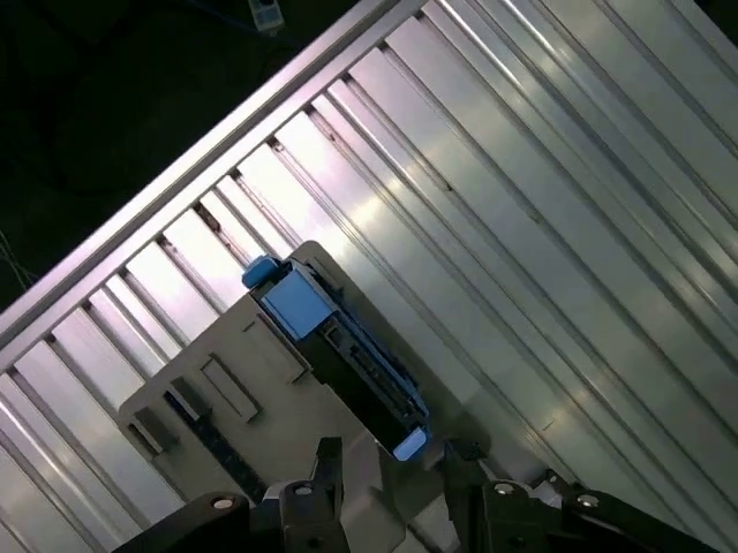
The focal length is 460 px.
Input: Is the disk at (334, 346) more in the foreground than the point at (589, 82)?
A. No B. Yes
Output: B. Yes
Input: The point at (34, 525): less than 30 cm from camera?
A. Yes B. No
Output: B. No
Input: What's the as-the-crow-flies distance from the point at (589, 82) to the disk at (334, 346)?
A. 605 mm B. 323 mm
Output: B. 323 mm
